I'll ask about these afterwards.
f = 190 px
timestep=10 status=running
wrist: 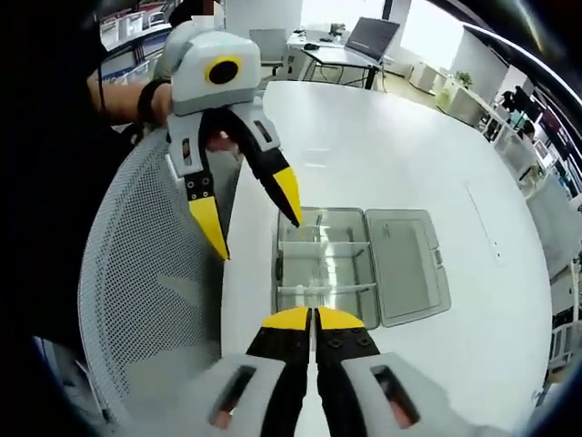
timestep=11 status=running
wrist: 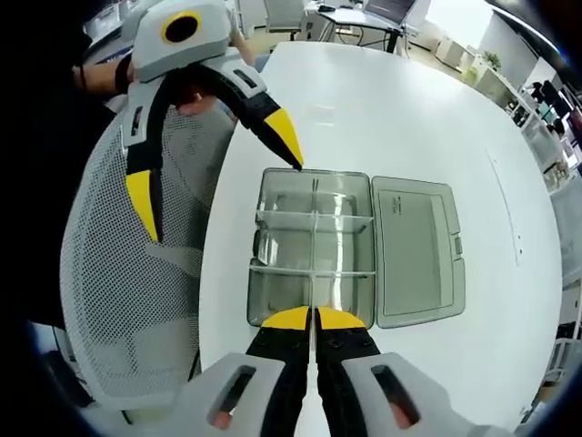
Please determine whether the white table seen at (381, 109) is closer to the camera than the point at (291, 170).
No.
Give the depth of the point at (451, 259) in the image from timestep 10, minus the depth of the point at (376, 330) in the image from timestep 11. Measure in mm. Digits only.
96
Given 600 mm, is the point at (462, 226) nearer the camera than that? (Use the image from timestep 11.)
Yes.
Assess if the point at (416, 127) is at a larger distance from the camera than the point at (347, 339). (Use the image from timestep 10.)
Yes.
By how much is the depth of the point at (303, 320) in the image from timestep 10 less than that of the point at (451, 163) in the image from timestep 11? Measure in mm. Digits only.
186
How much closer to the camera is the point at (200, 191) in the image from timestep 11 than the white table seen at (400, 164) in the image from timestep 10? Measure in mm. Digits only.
144
